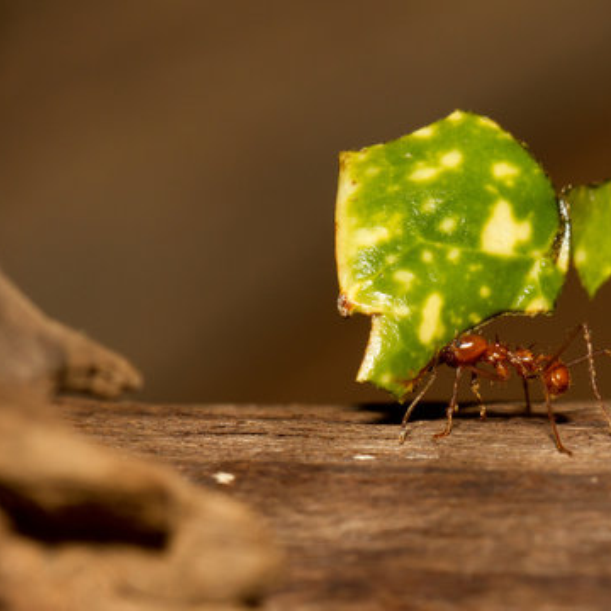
Q1. How much jaw opening does the green leaf piece at [445, 240] require, in centimeters? Number only.
A1. 1.2

Q2. Depth estimate for the red ant at [525, 367], please. Report lengths in centimeters. Number only.
A2. 9.0

